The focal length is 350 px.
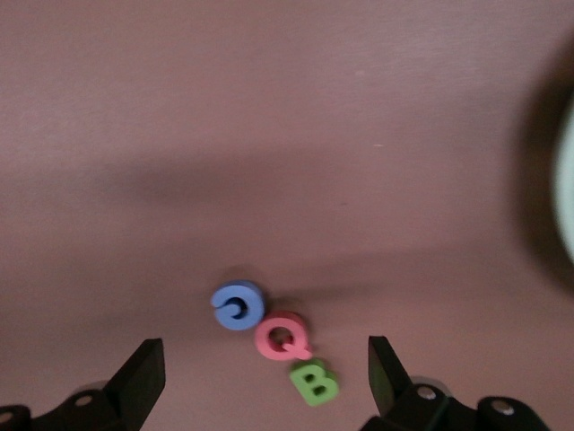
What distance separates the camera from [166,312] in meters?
0.227

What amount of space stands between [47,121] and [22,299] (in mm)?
121

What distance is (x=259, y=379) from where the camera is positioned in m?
0.239

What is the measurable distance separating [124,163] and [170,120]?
0.126 ft

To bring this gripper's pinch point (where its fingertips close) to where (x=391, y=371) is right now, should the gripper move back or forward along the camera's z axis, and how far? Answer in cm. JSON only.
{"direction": "back", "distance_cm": 4.6}

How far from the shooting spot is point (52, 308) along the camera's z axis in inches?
9.07

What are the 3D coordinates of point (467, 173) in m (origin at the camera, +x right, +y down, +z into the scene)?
(0.101, -0.024, 0.195)

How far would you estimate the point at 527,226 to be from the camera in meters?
0.201

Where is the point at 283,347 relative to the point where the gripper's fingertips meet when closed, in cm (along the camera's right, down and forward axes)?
(0.7, 2.4, 6.0)

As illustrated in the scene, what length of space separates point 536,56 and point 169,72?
19.4 cm

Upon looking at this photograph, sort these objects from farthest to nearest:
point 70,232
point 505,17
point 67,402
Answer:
1. point 70,232
2. point 505,17
3. point 67,402

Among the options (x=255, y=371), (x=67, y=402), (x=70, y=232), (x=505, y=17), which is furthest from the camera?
(x=255, y=371)

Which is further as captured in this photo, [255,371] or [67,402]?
[255,371]

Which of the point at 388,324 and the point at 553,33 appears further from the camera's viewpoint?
the point at 388,324

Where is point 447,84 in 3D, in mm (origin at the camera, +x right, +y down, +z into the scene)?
(84, -70, 184)

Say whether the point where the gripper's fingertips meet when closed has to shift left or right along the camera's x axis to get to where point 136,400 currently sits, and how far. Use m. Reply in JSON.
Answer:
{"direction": "left", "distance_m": 0.043}

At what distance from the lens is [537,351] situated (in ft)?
0.732

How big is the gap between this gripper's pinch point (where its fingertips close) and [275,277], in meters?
0.058

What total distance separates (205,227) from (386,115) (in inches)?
4.82

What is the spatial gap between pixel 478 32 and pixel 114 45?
192 mm

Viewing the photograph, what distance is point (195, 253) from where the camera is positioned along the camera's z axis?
0.707 ft

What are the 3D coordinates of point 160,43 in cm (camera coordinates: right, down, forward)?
(-6.8, -9.3, 18.4)

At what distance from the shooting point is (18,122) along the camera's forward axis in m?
0.198

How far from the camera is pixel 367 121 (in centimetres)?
19.0

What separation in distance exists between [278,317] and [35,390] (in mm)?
190

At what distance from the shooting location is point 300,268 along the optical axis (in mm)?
215
